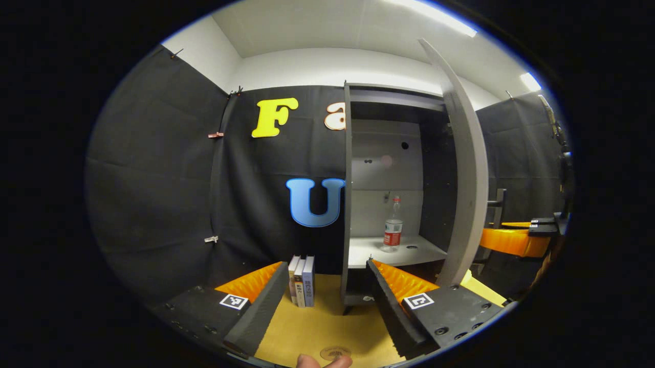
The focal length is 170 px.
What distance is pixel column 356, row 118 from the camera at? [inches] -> ~27.0 in.
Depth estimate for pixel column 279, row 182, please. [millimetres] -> ~880 mm.
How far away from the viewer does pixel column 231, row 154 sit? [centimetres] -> ~82.3 cm.
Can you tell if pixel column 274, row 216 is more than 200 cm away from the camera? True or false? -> False.
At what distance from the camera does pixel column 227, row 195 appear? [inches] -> ~32.9 in.
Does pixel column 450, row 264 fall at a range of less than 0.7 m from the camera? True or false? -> True.
